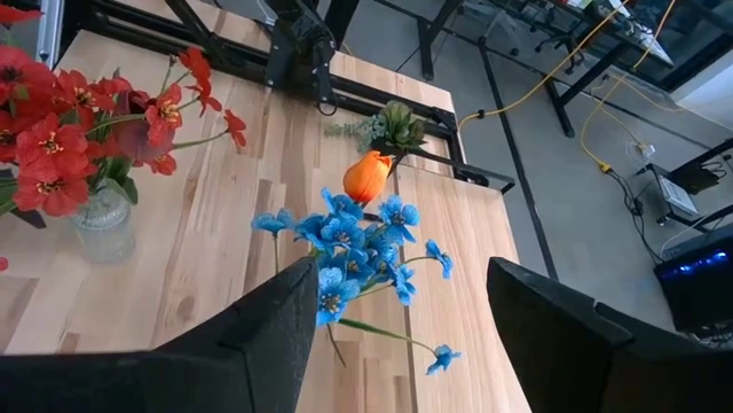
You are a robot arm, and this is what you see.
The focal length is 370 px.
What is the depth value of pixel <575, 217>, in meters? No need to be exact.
2.53 m
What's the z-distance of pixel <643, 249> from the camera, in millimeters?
2672 mm
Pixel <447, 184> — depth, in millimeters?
569 mm
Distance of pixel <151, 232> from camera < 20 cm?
no
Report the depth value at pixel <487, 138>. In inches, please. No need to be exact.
101 in
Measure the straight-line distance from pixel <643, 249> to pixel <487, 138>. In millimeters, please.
1414 mm
